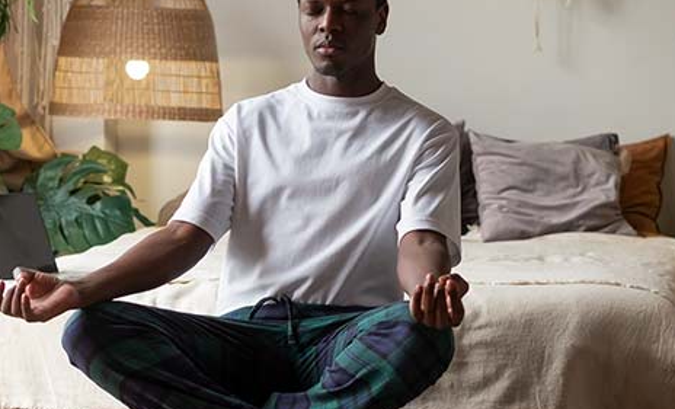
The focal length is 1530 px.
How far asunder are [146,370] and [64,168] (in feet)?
8.61

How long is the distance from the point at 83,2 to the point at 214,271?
1.75 meters

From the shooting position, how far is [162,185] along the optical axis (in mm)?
5657

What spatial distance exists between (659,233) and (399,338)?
274cm

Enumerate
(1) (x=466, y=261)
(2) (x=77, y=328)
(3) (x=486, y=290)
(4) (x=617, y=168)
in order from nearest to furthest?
1. (2) (x=77, y=328)
2. (3) (x=486, y=290)
3. (1) (x=466, y=261)
4. (4) (x=617, y=168)

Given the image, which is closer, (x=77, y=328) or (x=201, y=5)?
(x=77, y=328)

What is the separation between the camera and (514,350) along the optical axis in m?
3.20

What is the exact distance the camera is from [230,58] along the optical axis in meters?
5.54

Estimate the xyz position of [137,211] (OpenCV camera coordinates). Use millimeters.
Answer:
(-670, 24, 5098)

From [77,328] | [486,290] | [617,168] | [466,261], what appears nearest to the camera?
[77,328]

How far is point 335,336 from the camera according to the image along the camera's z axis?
2761 mm

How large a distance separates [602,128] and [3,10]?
209 centimetres

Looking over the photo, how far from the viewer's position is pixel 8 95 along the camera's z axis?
532 centimetres

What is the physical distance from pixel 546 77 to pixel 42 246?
9.10 feet

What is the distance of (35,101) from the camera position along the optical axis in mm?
5501

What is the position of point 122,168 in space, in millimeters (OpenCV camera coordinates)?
(-748, -127, 5307)

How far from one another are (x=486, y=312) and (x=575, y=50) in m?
2.30

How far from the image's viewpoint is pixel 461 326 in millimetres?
3211

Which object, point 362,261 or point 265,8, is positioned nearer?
point 362,261

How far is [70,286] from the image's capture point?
260 cm

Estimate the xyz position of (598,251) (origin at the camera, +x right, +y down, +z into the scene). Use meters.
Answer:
(0.71, 0.13, 4.20)

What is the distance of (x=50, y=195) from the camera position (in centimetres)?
508

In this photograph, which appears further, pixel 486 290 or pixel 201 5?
pixel 201 5
